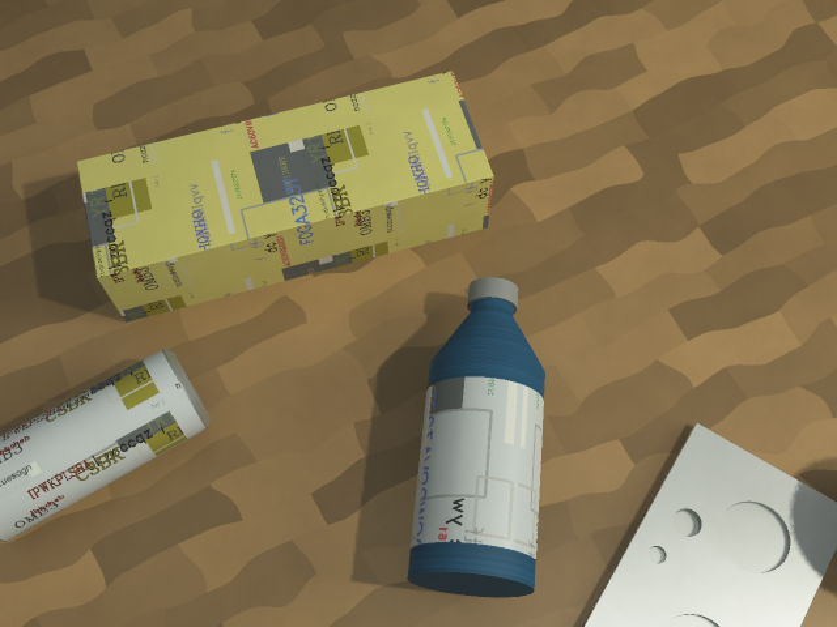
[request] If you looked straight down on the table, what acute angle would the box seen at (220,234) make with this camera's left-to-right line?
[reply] Roughly 17 degrees.
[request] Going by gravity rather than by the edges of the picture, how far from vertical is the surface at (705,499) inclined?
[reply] Roughly 90 degrees.
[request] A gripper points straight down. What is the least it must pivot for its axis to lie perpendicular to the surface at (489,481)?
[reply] Roughly 8 degrees.
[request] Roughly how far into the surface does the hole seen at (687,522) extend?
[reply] Roughly 6 millimetres.
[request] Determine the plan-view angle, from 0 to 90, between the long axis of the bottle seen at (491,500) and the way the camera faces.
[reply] Roughly 6 degrees.
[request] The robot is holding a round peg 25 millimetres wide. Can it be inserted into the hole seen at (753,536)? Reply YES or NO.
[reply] YES.
